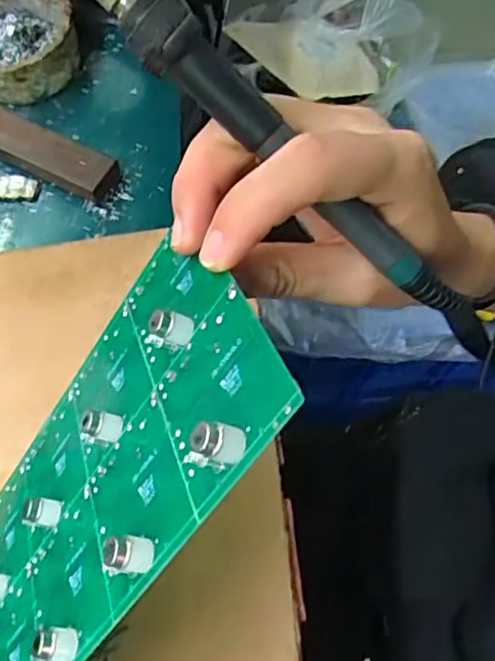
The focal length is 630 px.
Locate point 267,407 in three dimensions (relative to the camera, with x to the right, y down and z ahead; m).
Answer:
(0.005, 0.019, 0.157)

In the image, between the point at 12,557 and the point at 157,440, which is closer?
the point at 157,440

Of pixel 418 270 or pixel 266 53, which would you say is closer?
pixel 418 270

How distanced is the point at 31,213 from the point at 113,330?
211 mm

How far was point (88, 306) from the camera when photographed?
36.3cm

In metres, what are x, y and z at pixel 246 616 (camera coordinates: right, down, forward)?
(-0.001, 0.134, 0.299)

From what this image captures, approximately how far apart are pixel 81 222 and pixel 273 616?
0.26 m

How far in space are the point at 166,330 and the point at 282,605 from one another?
0.17 metres

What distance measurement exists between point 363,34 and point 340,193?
26.46 inches

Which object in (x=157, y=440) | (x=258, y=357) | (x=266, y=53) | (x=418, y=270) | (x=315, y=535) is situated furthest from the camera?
(x=266, y=53)

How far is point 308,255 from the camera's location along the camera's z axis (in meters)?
0.21

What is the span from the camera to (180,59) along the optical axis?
0.18 meters

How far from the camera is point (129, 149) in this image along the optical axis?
43.3cm

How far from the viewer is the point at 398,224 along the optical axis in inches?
8.34

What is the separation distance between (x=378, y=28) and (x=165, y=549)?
756 millimetres

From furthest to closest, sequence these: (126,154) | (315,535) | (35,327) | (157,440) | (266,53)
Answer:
(266,53), (315,535), (126,154), (35,327), (157,440)

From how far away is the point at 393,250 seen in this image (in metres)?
0.21

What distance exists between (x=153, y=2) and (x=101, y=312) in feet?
0.71

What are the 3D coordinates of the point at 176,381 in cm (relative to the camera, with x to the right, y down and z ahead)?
(-2.2, 1.6, 19.4)

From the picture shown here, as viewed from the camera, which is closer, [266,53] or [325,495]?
[325,495]

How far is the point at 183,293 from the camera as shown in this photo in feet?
0.68

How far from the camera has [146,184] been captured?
16.70 inches

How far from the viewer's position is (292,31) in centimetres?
79.9
